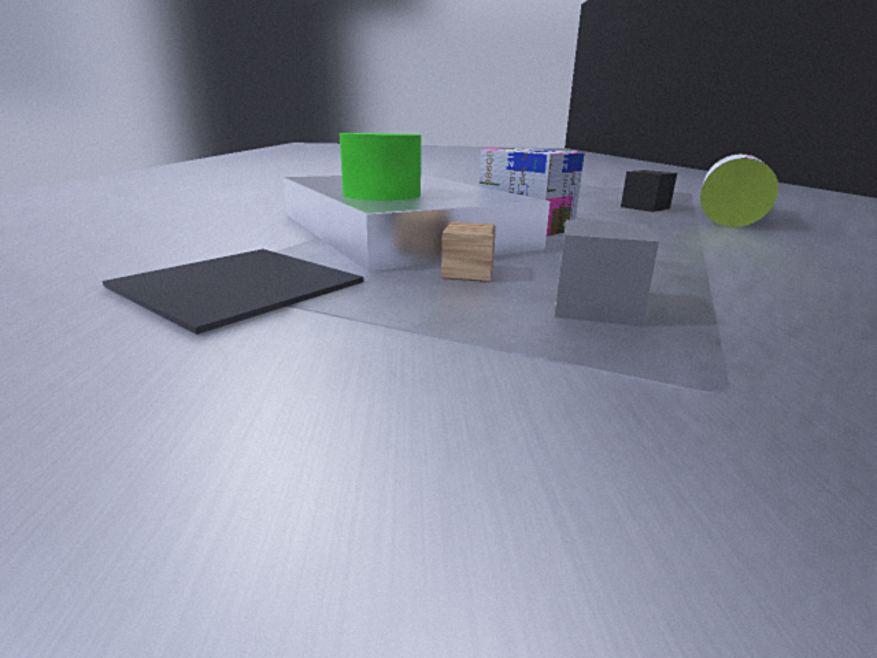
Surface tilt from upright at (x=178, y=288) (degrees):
90
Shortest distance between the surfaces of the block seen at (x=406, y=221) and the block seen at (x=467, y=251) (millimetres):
9
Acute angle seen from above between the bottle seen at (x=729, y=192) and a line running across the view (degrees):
62
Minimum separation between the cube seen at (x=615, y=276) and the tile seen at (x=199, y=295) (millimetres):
98
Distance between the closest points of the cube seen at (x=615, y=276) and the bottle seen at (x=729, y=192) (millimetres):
246
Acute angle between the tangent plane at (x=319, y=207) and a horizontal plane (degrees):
90
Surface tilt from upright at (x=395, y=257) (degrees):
0
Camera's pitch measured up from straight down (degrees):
67
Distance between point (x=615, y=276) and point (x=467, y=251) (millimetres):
80
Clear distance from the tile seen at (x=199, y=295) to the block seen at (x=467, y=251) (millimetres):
41
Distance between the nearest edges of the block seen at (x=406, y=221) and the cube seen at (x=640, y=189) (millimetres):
199
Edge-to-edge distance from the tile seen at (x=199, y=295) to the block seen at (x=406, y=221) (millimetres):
15
